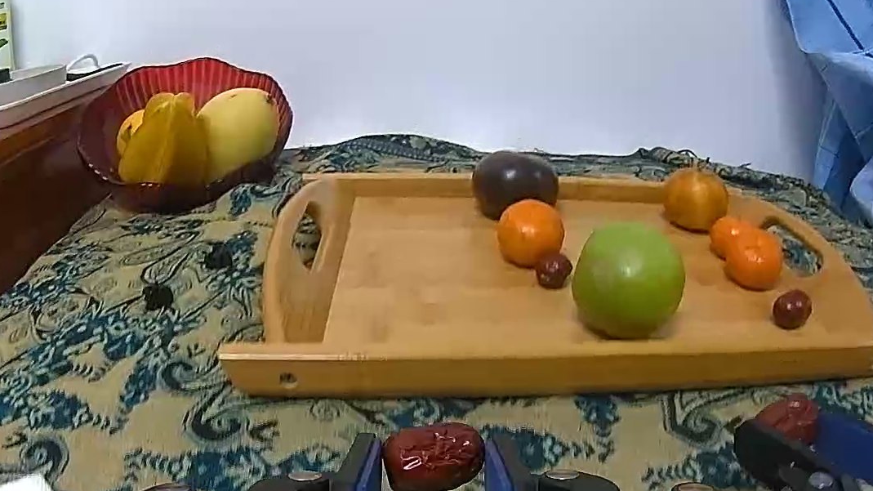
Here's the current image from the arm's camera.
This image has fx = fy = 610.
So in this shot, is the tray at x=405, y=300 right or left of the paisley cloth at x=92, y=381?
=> right
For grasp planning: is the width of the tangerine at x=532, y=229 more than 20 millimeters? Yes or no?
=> yes
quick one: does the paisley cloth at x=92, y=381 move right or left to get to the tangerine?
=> right
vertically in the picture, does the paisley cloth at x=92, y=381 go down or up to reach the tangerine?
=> up
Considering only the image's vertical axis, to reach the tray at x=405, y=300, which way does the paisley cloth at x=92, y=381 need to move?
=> up
